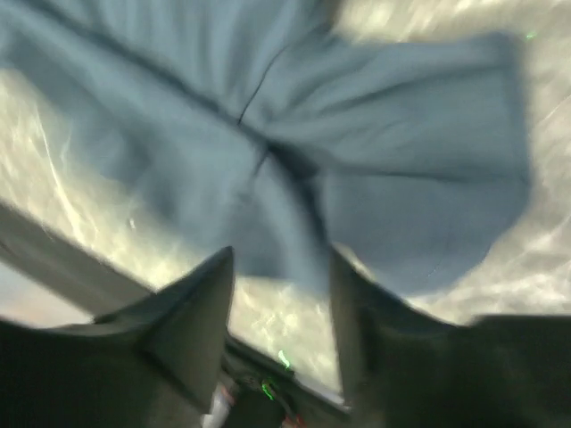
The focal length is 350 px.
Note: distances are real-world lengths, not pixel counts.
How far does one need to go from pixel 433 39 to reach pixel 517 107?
48 mm

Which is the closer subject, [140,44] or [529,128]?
[529,128]

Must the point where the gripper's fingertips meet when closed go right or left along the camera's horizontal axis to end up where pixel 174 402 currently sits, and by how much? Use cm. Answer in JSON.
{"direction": "left", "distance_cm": 2.1}

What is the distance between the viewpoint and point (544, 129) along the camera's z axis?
0.154 metres

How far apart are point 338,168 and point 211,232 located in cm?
12.4

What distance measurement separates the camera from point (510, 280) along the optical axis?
7.75 inches

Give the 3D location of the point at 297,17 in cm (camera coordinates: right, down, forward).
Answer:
(0.2, -9.7, 17.3)

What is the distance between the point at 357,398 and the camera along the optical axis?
0.082 meters

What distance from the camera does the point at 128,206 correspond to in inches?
12.04

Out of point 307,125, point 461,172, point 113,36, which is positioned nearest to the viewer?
point 461,172

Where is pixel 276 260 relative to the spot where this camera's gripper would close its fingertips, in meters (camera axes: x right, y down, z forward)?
(-0.007, 0.018, 0.116)

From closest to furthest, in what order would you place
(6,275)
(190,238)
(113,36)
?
1. (113,36)
2. (190,238)
3. (6,275)

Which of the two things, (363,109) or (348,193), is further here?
(348,193)

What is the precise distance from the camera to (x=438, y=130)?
0.567 feet

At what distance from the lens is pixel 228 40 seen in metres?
0.193

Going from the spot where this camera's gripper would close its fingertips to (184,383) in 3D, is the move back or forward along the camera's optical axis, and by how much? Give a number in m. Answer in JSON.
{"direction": "back", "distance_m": 0.066}

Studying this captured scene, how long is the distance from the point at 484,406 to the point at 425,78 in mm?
159

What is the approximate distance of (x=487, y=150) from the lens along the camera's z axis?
6.62 inches

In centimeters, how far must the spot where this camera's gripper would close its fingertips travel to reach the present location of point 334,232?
8.5

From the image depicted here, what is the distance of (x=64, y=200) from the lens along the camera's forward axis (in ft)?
1.123

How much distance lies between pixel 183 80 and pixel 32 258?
36.0 cm

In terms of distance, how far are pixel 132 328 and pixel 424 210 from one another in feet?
0.553

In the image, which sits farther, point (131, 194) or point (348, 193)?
point (131, 194)

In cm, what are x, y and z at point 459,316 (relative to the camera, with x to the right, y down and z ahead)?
(10.7, 6.7, 22.3)

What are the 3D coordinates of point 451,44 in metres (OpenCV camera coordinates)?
(0.070, -0.074, 0.153)

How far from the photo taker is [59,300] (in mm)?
470

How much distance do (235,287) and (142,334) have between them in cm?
24.5
